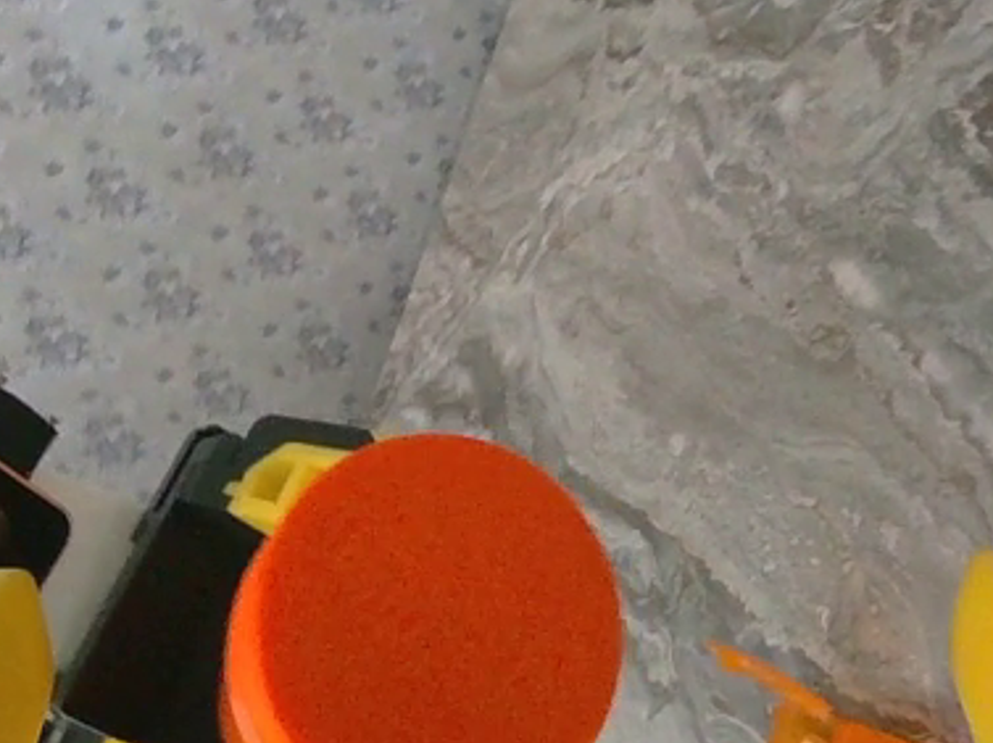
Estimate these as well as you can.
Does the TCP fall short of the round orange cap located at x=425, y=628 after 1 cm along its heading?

yes

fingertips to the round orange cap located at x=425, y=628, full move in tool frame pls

left by 0.9 cm / down by 3.0 cm / forward by 2.6 cm

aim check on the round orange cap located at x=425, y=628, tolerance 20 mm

no

